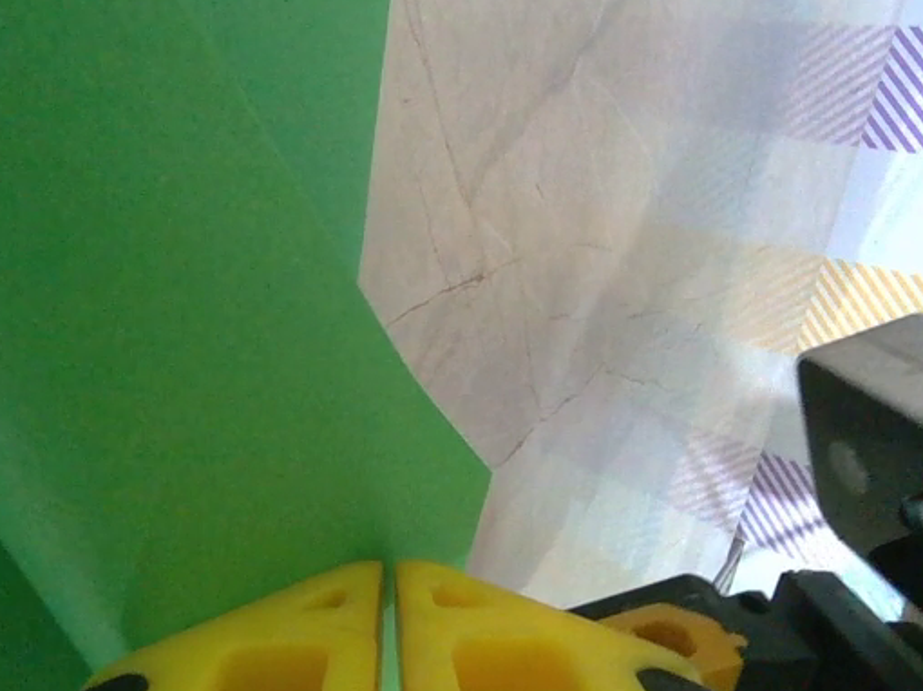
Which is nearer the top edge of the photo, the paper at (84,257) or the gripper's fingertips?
The paper at (84,257) is nearer the top of the photo than the gripper's fingertips.
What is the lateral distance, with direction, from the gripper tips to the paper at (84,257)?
Something like 1.0 inches to the left.
